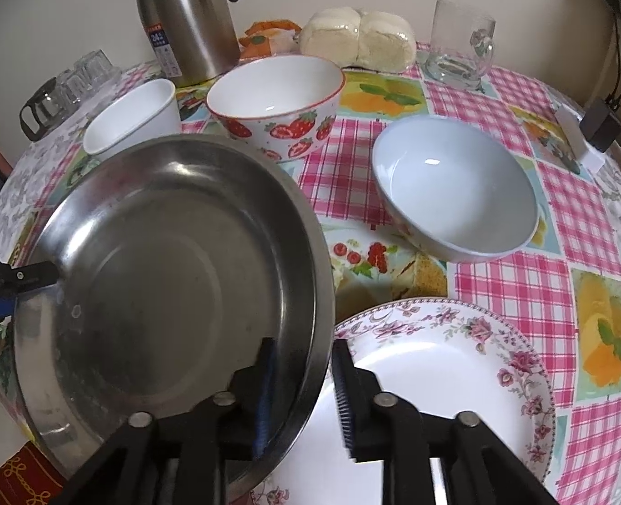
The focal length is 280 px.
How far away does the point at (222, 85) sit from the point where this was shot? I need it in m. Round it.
0.21 m.
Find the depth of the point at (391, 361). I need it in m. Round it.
Depth: 0.15 m.
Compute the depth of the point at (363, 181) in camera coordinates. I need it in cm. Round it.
The camera is 22 cm from the point at (363, 181).
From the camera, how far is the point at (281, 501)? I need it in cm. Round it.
Around 10 cm.
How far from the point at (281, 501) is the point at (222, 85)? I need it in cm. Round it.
It's about 31 cm.
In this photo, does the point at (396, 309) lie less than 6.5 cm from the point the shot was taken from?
no
